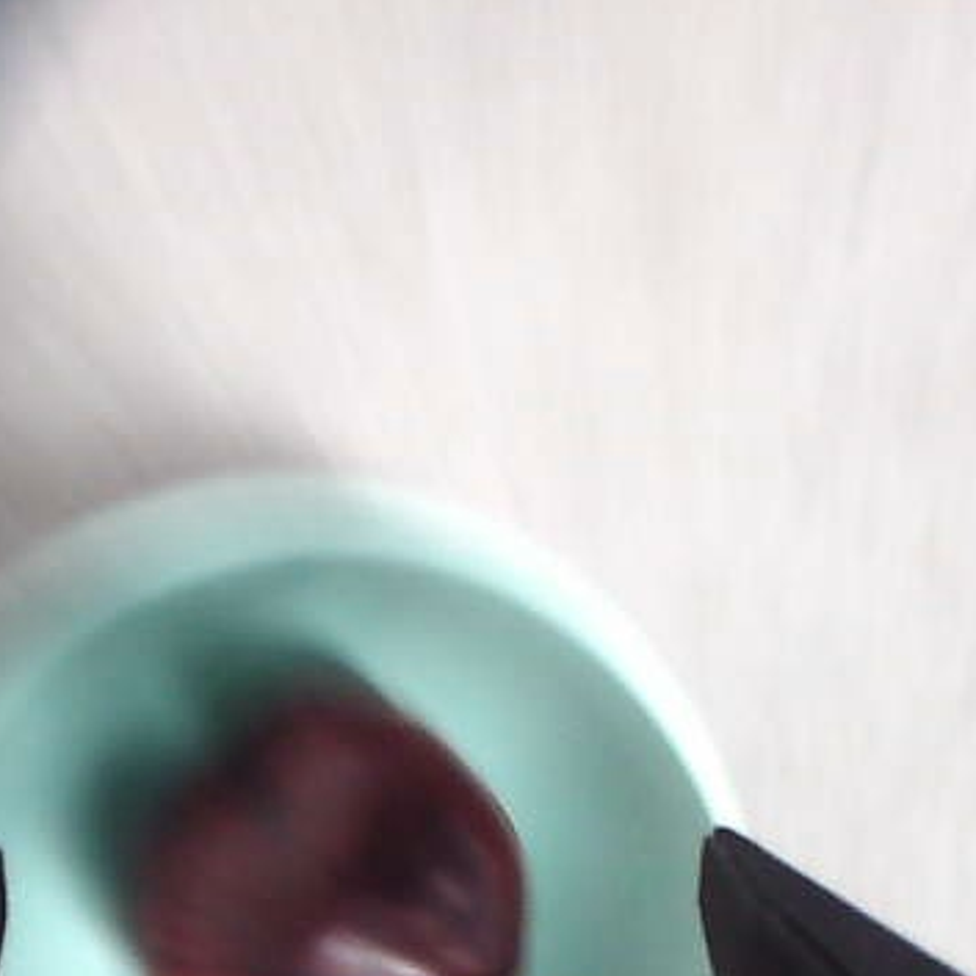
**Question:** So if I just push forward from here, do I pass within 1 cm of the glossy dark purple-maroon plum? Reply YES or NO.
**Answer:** NO.

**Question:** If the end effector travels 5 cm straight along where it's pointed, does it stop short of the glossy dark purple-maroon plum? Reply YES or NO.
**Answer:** NO.

